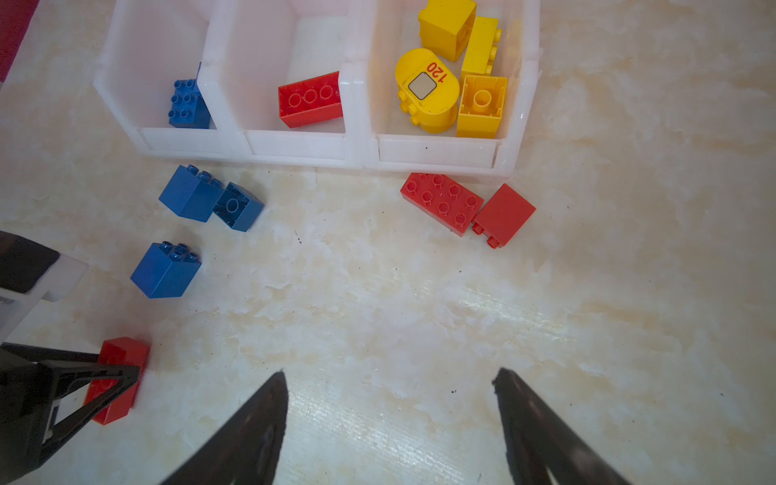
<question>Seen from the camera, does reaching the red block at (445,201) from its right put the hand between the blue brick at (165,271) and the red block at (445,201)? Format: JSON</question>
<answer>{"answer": "no"}</answer>
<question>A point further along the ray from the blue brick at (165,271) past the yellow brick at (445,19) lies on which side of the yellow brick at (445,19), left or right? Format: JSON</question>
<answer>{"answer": "right"}</answer>
